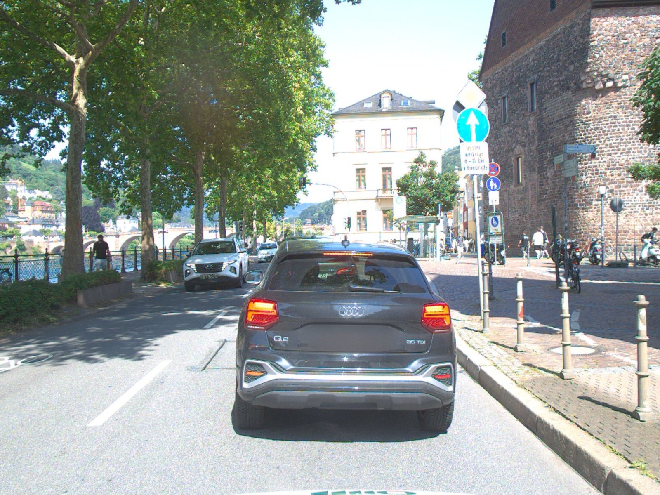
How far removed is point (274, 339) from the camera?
4944 mm

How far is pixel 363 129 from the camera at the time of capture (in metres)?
68.9

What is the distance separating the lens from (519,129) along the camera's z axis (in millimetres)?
48601

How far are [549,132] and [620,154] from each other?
5988 mm

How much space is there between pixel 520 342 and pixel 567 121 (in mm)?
36486

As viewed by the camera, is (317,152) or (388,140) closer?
(317,152)

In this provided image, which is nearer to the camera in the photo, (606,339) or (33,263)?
(606,339)

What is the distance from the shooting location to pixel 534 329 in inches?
381

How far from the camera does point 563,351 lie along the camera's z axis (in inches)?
311

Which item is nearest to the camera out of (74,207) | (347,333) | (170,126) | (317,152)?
(347,333)

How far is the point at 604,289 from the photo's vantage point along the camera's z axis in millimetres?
16999

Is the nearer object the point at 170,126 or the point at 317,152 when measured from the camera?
the point at 170,126

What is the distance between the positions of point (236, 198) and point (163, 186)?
2635 cm

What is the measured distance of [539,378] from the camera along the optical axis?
6543 millimetres

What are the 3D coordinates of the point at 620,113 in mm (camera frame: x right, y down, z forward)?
(16916, -7418, 38765)

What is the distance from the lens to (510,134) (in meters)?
50.2

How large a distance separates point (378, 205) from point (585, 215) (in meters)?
30.7

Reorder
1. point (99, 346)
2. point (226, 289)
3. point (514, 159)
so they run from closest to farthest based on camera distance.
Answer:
1. point (99, 346)
2. point (226, 289)
3. point (514, 159)

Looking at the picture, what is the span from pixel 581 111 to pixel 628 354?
35.8 m

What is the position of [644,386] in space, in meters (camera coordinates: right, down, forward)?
(2.84, 1.19, 6.02)

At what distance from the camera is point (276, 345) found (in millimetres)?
4878

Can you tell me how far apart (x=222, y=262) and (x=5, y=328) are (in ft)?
33.3

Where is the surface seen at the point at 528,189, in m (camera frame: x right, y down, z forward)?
(14.01, -3.88, 47.12)
